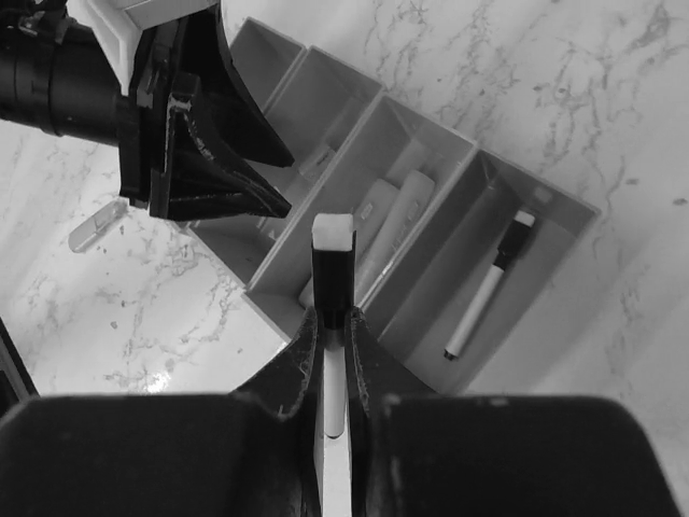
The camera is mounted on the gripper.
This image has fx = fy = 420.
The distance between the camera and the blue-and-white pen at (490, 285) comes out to 28.2 cm.
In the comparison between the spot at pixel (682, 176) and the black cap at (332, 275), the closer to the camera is the black cap at (332, 275).
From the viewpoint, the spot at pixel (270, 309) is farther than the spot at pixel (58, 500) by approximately 25.9 cm.
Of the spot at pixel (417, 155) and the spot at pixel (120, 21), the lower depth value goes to the spot at pixel (120, 21).
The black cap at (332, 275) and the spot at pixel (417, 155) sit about 22.3 cm from each other.
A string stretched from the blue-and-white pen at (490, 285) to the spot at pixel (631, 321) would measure 8.6 cm.
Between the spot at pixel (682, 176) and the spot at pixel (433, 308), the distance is 17.5 cm.
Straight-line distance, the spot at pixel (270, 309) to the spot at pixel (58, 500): 26.1 cm.
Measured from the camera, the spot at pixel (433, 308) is 30.4 cm away.
